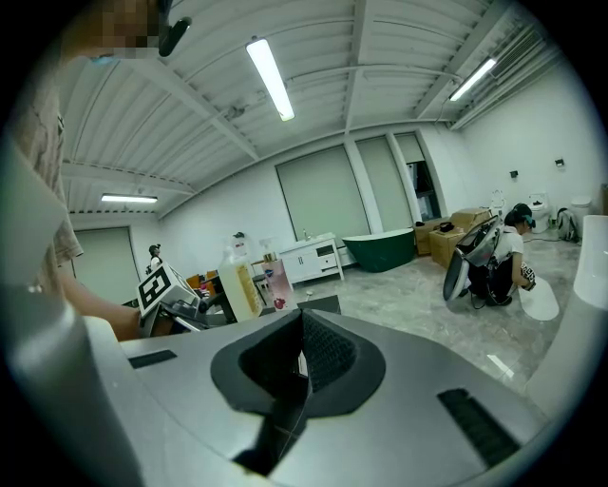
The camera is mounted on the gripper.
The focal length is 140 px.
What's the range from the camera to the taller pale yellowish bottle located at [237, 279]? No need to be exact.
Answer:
The camera is 42 centimetres from the taller pale yellowish bottle located at [237, 279].
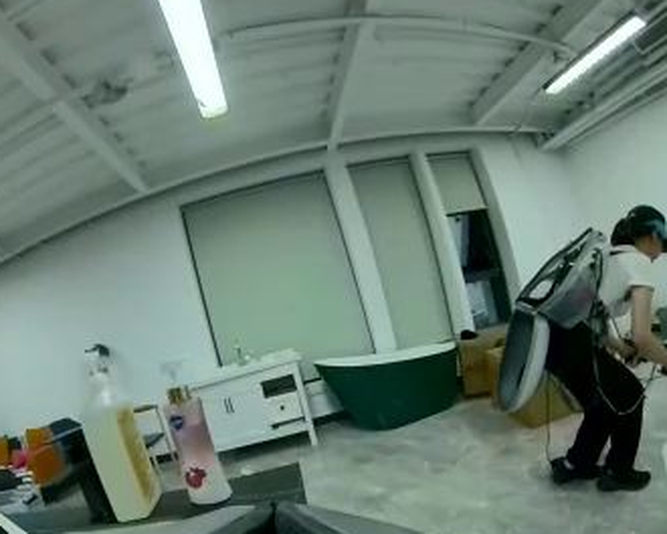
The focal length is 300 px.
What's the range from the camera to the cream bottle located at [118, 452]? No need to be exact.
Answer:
The camera is 35 centimetres from the cream bottle located at [118, 452].
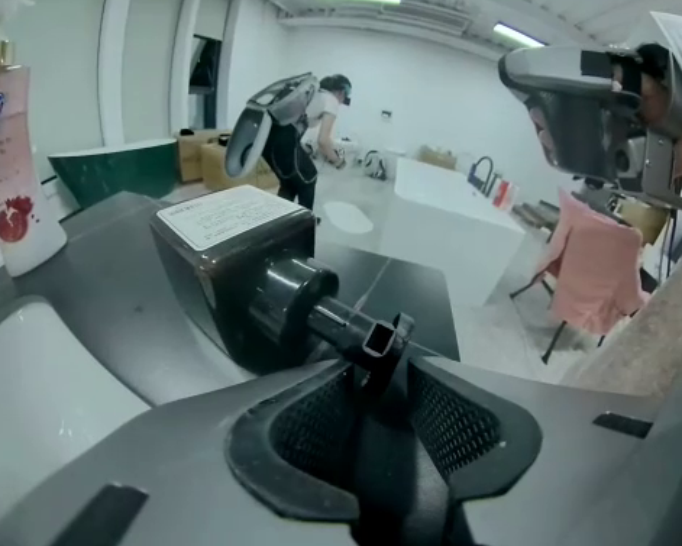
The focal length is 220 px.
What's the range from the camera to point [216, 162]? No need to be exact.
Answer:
The camera is 191 centimetres from point [216, 162].
